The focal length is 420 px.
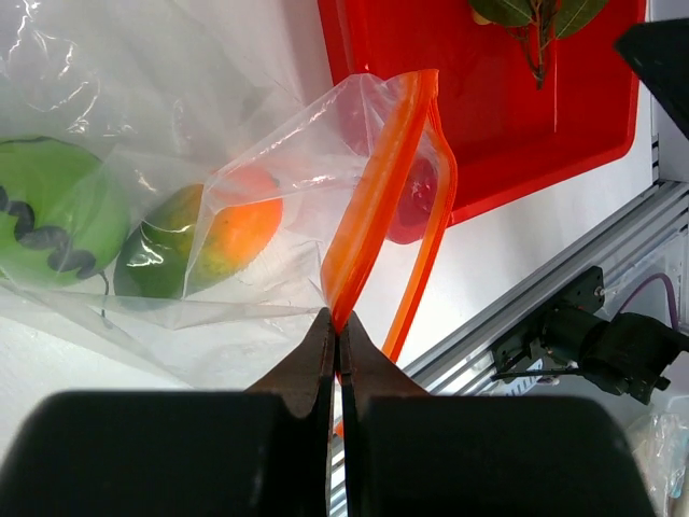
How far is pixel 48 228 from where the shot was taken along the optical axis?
0.237m

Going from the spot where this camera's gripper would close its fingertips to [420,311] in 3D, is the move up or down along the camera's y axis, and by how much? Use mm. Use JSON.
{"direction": "down", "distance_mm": 33}

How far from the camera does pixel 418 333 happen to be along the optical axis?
45.2 cm

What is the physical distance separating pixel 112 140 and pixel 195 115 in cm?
5.5

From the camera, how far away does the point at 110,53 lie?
0.260 m

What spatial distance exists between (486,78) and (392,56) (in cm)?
10.6

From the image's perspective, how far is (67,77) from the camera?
254mm

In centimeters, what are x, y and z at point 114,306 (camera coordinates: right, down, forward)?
(-15.9, 3.0, 28.6)

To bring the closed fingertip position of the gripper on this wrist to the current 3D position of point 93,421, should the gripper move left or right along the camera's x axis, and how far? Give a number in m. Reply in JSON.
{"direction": "left", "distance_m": 0.018}

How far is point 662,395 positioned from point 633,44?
2.224 ft

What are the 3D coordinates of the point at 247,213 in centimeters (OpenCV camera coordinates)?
(-6.9, -3.4, 29.3)

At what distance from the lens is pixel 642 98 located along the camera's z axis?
0.515 meters

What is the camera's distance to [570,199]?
0.504 meters

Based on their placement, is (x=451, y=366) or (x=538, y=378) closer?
(x=451, y=366)

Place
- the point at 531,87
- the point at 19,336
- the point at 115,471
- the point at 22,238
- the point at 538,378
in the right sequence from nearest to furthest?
1. the point at 115,471
2. the point at 22,238
3. the point at 19,336
4. the point at 531,87
5. the point at 538,378

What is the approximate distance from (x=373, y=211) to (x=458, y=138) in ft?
0.979

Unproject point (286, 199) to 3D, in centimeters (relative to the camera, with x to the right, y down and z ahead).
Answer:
(-4.4, -4.6, 31.1)

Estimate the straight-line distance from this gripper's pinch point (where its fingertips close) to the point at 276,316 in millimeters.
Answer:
200

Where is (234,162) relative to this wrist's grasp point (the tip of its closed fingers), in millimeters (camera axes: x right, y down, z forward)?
(-78, -91, 149)

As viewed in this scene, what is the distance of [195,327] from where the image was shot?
1.048 ft

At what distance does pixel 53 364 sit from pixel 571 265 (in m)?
0.566

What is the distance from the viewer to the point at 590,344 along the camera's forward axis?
1.581 feet

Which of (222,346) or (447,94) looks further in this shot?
(447,94)

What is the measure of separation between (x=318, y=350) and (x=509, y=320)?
1.521 feet

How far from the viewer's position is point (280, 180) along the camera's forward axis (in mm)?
305

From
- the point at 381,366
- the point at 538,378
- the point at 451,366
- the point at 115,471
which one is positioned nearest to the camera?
the point at 115,471
